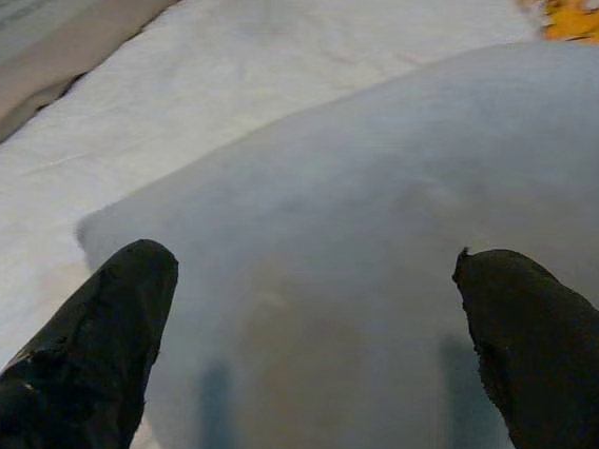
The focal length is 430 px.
depth reading for the pillow at (371, 193) - 174 mm
distance between the pillow at (371, 193) and the spot at (343, 218) - 17 mm
the spot at (351, 135)/the spot at (75, 119) farther from lens - the spot at (75, 119)
the spot at (35, 141) distance from viewpoint - 510 mm
farther one between the spot at (325, 108) and the spot at (102, 384) - the spot at (325, 108)
the spot at (343, 218) distance from lens - 168 mm
the spot at (172, 14) observed depth - 873 mm
the spot at (102, 384) to the spot at (351, 135) straight line - 162 mm
